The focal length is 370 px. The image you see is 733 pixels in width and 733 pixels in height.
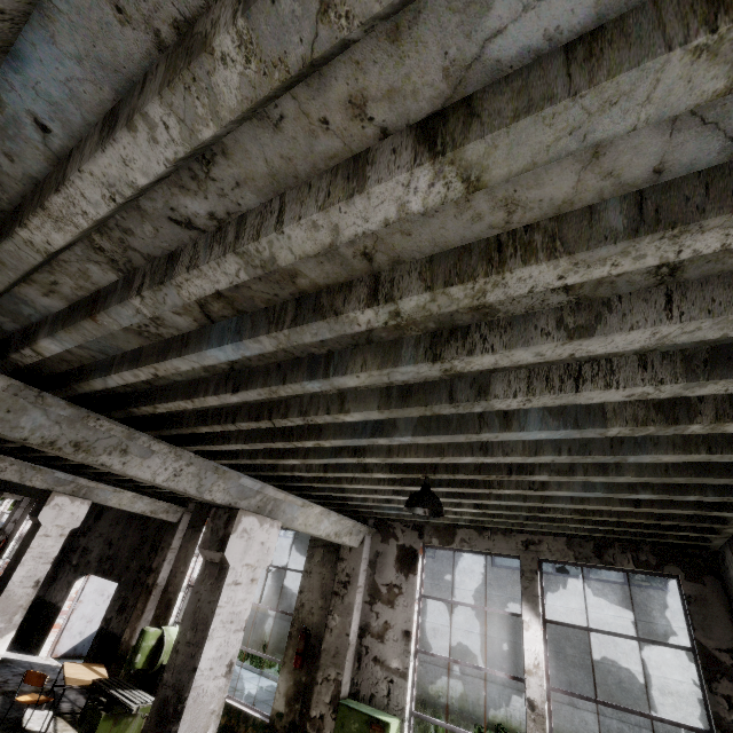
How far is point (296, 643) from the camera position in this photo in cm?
696

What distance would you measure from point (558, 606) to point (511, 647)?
7.34 ft

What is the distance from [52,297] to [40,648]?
14.1 meters

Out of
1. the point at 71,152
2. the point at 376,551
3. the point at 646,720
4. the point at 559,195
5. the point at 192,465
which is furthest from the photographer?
the point at 646,720

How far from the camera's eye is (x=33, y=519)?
777 centimetres

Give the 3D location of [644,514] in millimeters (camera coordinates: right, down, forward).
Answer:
(3093, 1652, 4082)

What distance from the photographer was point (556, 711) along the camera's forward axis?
11.7 metres

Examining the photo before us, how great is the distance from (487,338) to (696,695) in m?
15.5

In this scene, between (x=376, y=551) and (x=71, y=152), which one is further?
(x=376, y=551)

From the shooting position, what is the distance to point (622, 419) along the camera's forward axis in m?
2.34

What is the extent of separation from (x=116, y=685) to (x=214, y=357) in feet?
25.4

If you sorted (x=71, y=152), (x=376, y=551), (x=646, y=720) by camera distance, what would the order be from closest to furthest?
(x=71, y=152), (x=376, y=551), (x=646, y=720)

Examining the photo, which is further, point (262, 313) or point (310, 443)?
point (310, 443)

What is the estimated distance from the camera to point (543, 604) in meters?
5.47

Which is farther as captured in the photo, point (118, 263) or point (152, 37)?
point (118, 263)

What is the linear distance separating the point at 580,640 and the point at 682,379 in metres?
14.9

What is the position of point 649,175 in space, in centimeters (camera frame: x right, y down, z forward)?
(93, -62, 120)

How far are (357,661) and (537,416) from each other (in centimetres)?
608

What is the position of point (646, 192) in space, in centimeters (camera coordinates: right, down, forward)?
(93, -58, 122)

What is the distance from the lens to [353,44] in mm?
1021

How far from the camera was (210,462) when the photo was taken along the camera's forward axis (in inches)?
175

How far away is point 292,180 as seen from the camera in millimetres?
1428

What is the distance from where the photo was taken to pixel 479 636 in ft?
45.1
